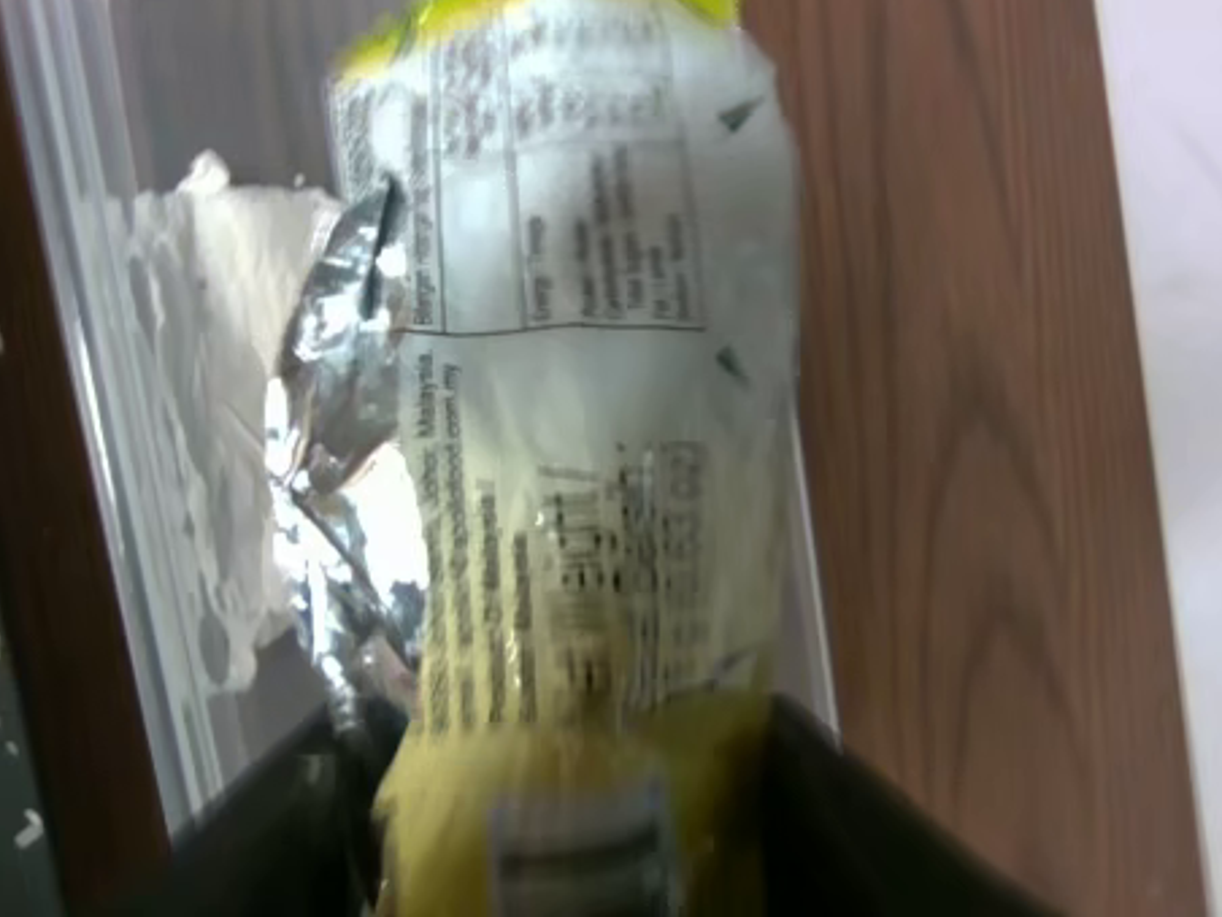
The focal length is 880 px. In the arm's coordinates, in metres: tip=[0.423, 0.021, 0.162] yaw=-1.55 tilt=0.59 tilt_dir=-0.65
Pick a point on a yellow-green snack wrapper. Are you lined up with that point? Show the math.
Yellow-green snack wrapper: pixel (569, 407)
Spot straight below the gripper: (537, 742)
Error right in the image ≈ -0.005 m (measured parallel to the ground, though from here the point appears right of the landing spot)
Error up in the image ≈ 0.036 m
Image right, in the arm's axes = (cos(yaw), sin(yaw)) = (cos(-1.55), sin(-1.55)) = (0.021, -1.000)
Image up, in the arm's axes = (-sin(yaw), cos(yaw)) = (1.000, 0.021)
Move = error right * image right + error up * image up = -0.005 * (0.021, -1.000) + 0.036 * (1.000, 0.021) = (0.036, 0.006) m
New position = tip + move = (0.423, 0.021) + (0.036, 0.006) = (0.459, 0.027) m
Length of the move = sqrt(0.036^2 + 0.006^2) = 0.036 m
Lined up (within 0.02 m)? 0.036 >= 0.02, so no
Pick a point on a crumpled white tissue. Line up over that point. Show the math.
Crumpled white tissue: pixel (231, 296)
Spot straight below the gripper: (537, 742)
Error right in the image ≈ -0.024 m
Error up in the image ≈ 0.069 m
Image right, in the arm's axes = (cos(yaw), sin(yaw)) = (cos(-1.55), sin(-1.55)) = (0.021, -1.000)
Image up, in the arm's axes = (-sin(yaw), cos(yaw)) = (1.000, 0.021)
Move = error right * image right + error up * image up = -0.024 * (0.021, -1.000) + 0.069 * (1.000, 0.021) = (0.068, 0.025) m
New position = tip + move = (0.423, 0.021) + (0.068, 0.025) = (0.491, 0.046) m
Length of the move = sqrt(0.068^2 + 0.025^2) = 0.072 m
Lined up before the move (within 0.02 m)? 0.072 >= 0.02, so no
